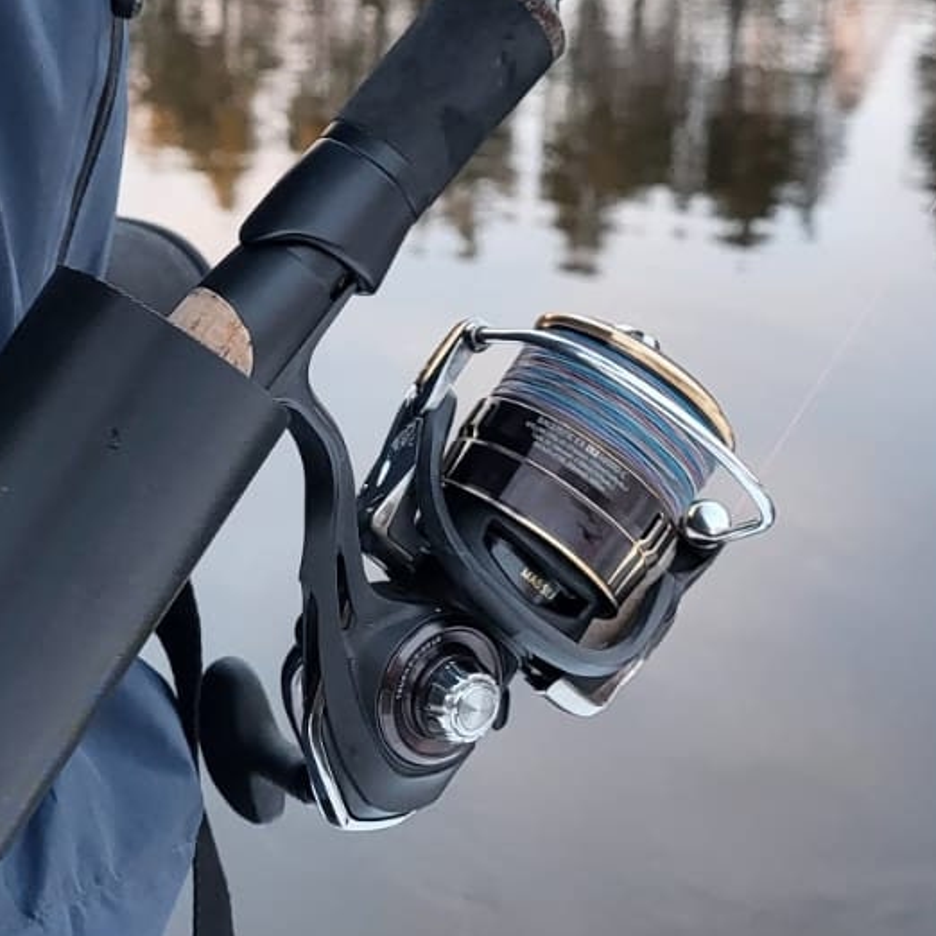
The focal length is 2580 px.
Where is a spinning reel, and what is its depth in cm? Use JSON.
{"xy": [477, 565], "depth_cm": 53.4}
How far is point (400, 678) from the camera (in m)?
0.52
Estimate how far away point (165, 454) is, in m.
0.40
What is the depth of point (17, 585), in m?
0.39
